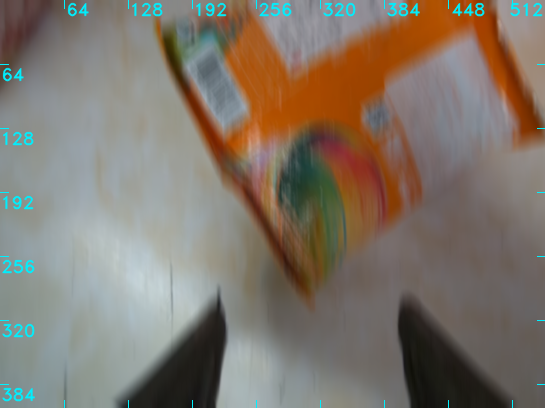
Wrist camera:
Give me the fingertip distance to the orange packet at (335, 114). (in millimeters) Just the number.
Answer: 73
